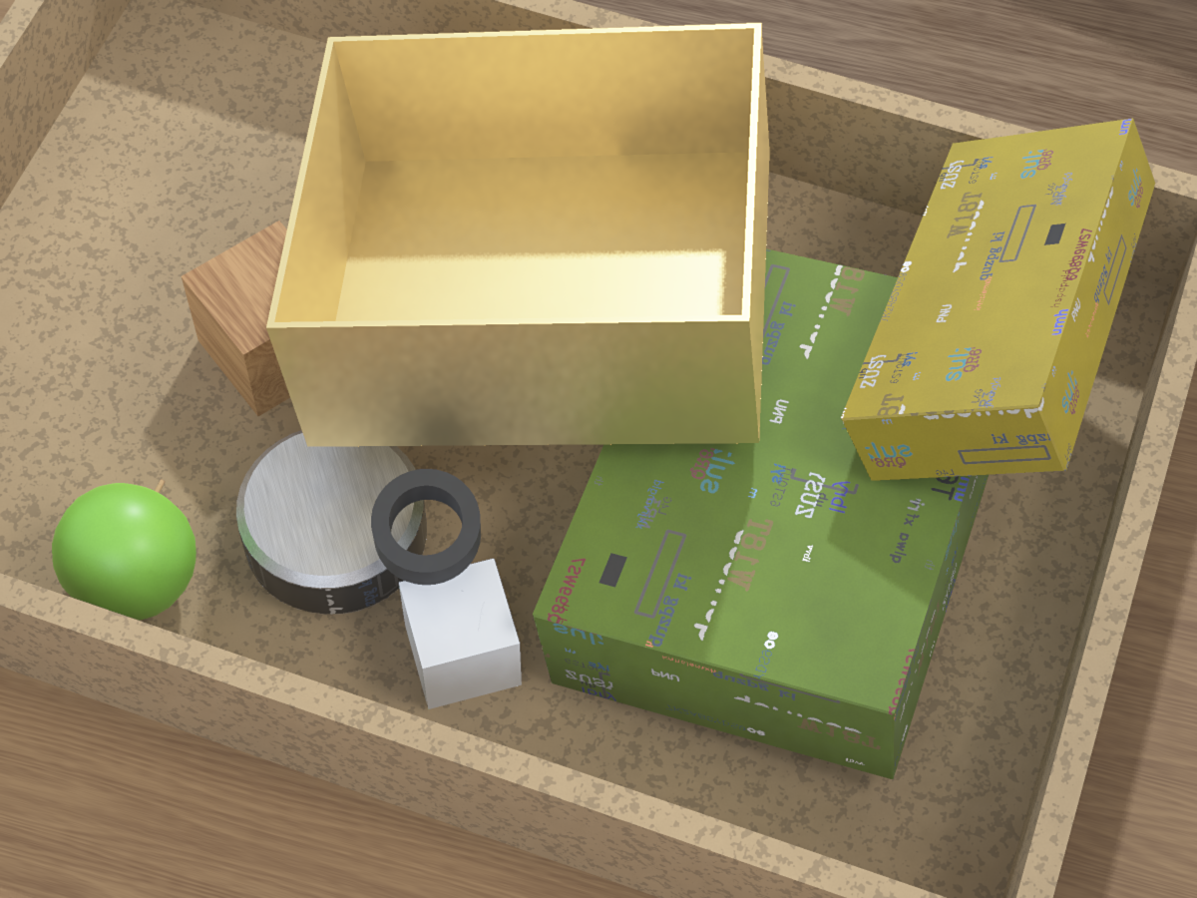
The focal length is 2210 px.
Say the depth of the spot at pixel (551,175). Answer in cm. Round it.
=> 106
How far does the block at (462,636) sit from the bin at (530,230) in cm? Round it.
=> 20
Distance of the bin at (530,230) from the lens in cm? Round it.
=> 104
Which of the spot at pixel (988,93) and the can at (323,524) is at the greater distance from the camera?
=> spot at pixel (988,93)
